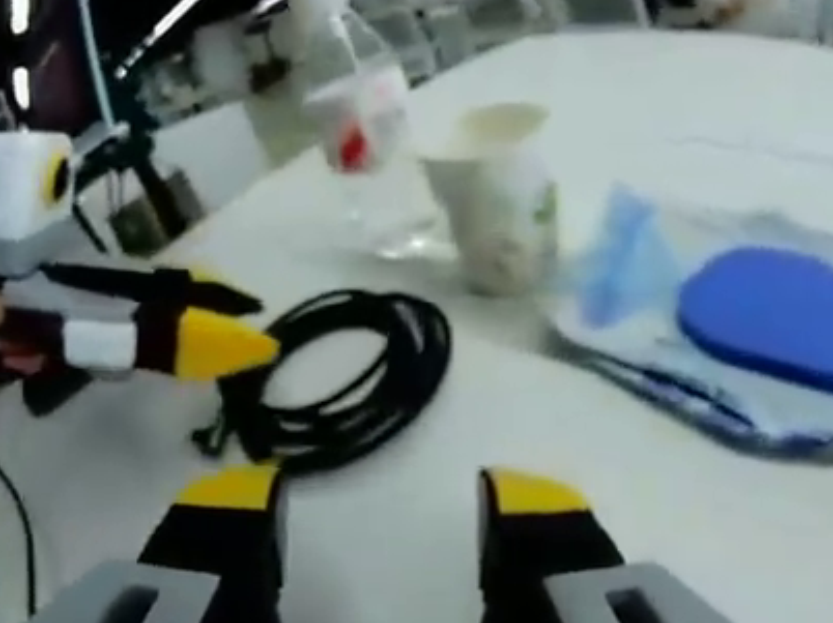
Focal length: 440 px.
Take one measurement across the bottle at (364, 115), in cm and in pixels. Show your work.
Actual size ≈ 5.1 cm
Opposite edges: (316, 127), (405, 105)
Size in the image = √((405 − 316)² + (127 − 105)²) = 92 px
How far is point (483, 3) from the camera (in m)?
2.333
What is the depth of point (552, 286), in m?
0.209
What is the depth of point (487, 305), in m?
0.215
